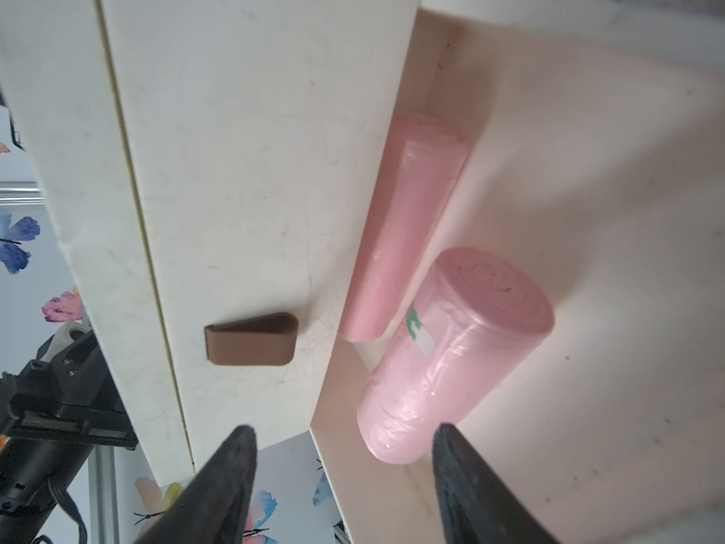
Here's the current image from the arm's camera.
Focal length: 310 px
Relative to my fingers, the open drawer at [604, 189] is on my right.
Counting only the direction the gripper points, the open drawer at [604, 189] is ahead of the jaw tips by 46 mm.
The vertical component of the open drawer at [604, 189]'s offset from the gripper axis, in the wrist image, is 64 mm up.
